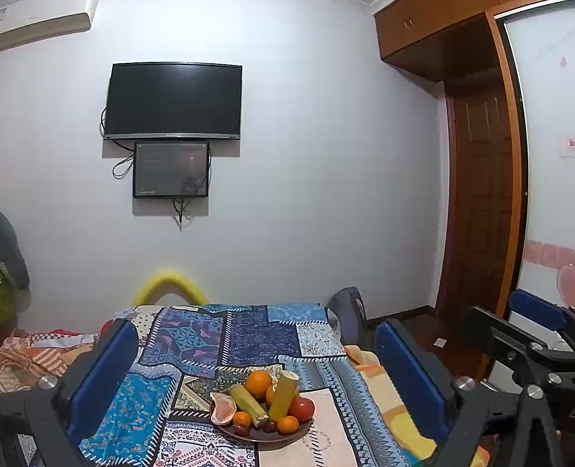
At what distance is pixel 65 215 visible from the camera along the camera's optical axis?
3.982ft

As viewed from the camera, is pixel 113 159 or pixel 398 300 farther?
pixel 398 300

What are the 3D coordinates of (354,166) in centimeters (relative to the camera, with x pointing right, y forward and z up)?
(44.5, 181.9, 43.5)

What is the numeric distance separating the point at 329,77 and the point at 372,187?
31.06 inches

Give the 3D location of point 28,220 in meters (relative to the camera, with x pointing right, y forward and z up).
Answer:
(-1.424, 1.119, 0.083)

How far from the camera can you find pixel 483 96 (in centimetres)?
163.5

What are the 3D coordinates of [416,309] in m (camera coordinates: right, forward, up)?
(1.127, 2.262, -0.647)

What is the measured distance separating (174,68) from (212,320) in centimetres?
129.0

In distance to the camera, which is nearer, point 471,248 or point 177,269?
point 177,269

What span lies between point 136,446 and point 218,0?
2094mm

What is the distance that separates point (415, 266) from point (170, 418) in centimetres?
214.5

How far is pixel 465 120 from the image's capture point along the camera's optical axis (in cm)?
185.6

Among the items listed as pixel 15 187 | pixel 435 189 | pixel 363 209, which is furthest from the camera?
pixel 435 189

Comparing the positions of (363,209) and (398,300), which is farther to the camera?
(398,300)

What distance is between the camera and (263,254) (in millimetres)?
1666

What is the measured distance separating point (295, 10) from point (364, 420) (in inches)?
84.88

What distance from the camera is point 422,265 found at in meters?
2.200

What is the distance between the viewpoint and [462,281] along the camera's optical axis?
198.6 cm

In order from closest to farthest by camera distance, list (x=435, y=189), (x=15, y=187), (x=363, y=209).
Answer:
1. (x=15, y=187)
2. (x=363, y=209)
3. (x=435, y=189)

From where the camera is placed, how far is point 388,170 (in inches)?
75.93

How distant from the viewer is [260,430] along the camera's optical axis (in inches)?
16.89

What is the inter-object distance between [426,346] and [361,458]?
1.705 m

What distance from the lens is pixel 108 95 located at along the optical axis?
116.0 centimetres
